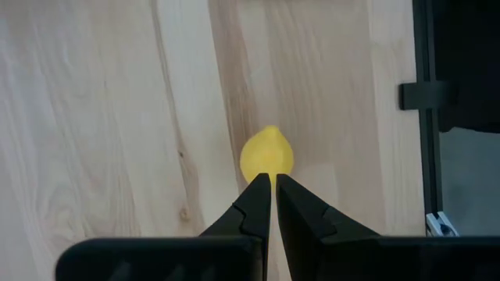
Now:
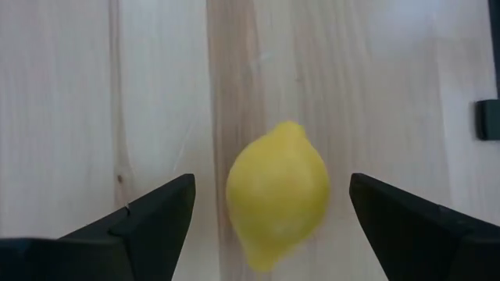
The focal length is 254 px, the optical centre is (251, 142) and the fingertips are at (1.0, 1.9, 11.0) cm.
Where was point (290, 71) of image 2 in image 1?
[270, 82]
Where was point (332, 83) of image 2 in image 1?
[298, 87]
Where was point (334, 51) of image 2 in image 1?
[299, 65]
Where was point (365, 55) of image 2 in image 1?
[320, 63]
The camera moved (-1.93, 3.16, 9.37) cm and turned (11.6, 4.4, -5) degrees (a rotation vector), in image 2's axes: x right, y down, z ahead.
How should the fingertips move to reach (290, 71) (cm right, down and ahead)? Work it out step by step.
Same point in image 1: (270, 82)
Lens distortion: small
With the camera's turn undone = (270, 82) rotated by (-11.6, -4.4, 5) degrees = (253, 136)
Parallax in y = 136 − 71 = 65 px
Pixels from centre = 136 − 142 = -6 px
Depth = (focal length × move down − pixels from centre × move ahead) / parallax = (254 × 3.16 − (-6) × 9.37) / 65 = (802.64 − (-56.22)) / 65 = 858.86 / 65 = 13.2 cm
Right of the camera = (x − centre x) × depth / focal length = (290 − 251) × 13.2 / 254 = 2.0 cm
Down from the camera = (y − centre y) × depth / focal length = (71 − 142) × 13.2 / 254 = -3.7 cm
From the fingertips = (right, down, depth) − fingertips = (2.0, -3.7, 13.2) − (1.0, 1.9, 11.0) = (1.0, -5.6, 2.2) cm
Between the fingers? no
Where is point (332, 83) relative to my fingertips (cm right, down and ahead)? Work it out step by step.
Same point in image 1: (298, 87)
Lens distortion: small
With the camera's turn undone = (298, 87) rotated by (-11.6, -4.4, 5) degrees = (280, 143)
Parallax in y = 143 − 83 = 60 px
Pixels from centre = 143 − 142 = 1 px
Depth = (focal length × move down − pixels from centre × move ahead) / parallax = (254 × 3.16 − 1 × 9.37) / 60 = (802.64 − 9.37) / 60 = 793.27 / 60 = 13.2 cm
Right of the camera = (x − centre x) × depth / focal length = (332 − 251) × 13.2 / 254 = 4.2 cm
Down from the camera = (y − centre y) × depth / focal length = (83 − 142) × 13.2 / 254 = -3.1 cm
From the fingertips = (right, down, depth) − fingertips = (4.2, -3.1, 13.2) − (1.0, 1.9, 11.0) = (3.2, -5.0, 2.2) cm
Between the fingers? no
